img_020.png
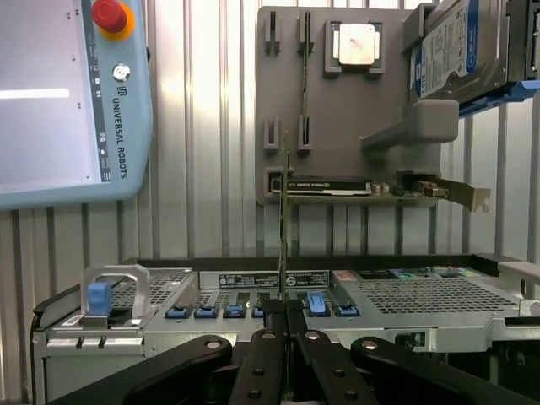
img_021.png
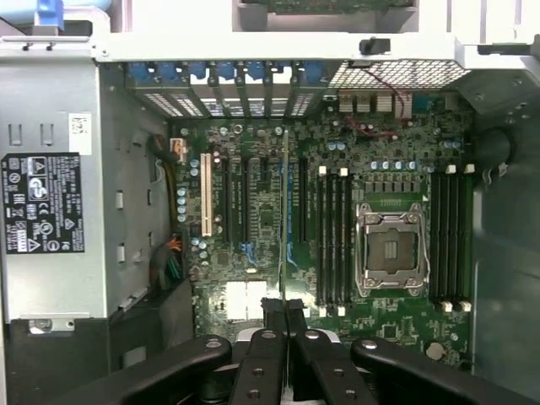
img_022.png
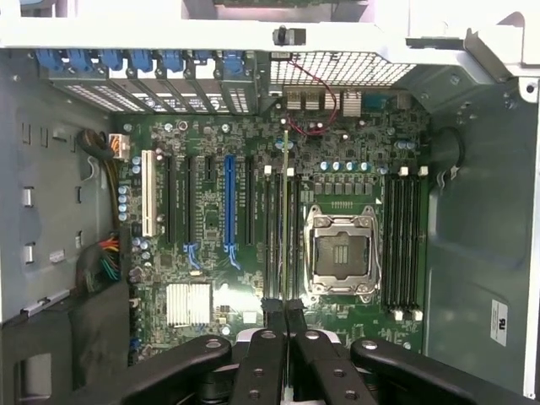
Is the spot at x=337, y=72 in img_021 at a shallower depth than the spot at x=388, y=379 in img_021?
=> nope
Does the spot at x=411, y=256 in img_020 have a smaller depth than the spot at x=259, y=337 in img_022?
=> nope
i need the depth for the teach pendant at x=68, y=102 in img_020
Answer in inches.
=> 13.2
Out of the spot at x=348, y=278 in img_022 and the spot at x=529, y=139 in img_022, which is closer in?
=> spot at x=529, y=139 in img_022
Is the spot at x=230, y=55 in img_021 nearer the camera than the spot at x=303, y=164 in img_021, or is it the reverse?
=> spot at x=230, y=55 in img_021
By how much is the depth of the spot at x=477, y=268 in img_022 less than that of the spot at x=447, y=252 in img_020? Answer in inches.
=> 4.6
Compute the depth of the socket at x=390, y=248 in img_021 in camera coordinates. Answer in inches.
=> 14.2
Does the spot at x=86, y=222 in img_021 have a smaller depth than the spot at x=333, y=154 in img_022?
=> yep
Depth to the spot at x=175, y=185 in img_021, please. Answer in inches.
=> 13.9
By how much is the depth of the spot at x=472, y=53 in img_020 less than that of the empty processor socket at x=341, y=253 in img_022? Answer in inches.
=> 3.6
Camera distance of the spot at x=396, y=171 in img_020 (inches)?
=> 14.7
